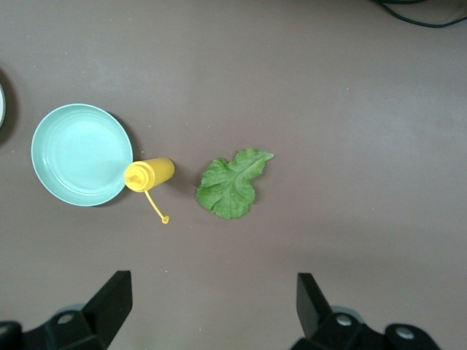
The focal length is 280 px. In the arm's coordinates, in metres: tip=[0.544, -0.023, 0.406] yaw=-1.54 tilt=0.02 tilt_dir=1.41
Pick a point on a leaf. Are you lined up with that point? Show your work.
Leaf: pixel (226, 191)
Where the gripper would land: (232, 184)
Gap right in the picture ≈ -0.012 m
Gap up in the picture ≈ -0.015 m
Picture right, in the arm's axes = (cos(yaw), sin(yaw)) = (cos(-1.54), sin(-1.54)) = (0.031, -1.000)
Picture up, in the arm's axes = (-sin(yaw), cos(yaw)) = (1.000, 0.031)
Move = gap right × picture right + gap up × picture up = -0.012 × (0.031, -1.000) + (-0.015) × (1.000, 0.031) = (-0.015, 0.012) m
New position = tip + move = (0.544, -0.023) + (-0.015, 0.012) = (0.529, -0.011) m
Length of the move = √((-0.015)² + 0.012²) = 0.019 m
Lined up (within 0.02 m)? 0.019 < 0.02, so yes
